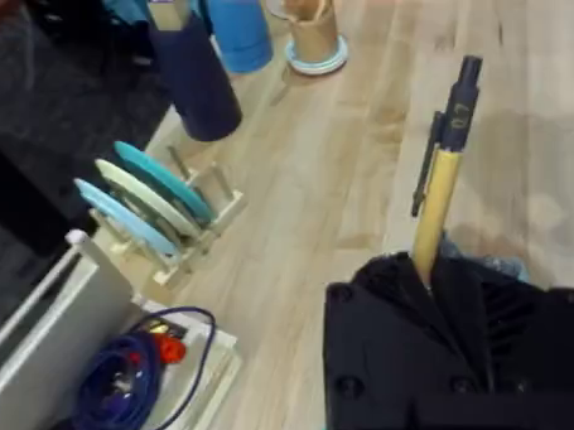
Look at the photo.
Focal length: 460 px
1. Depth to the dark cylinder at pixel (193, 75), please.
50.6 centimetres
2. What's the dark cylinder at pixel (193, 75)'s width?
6.7 centimetres
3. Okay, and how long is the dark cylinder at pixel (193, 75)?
13.1 centimetres
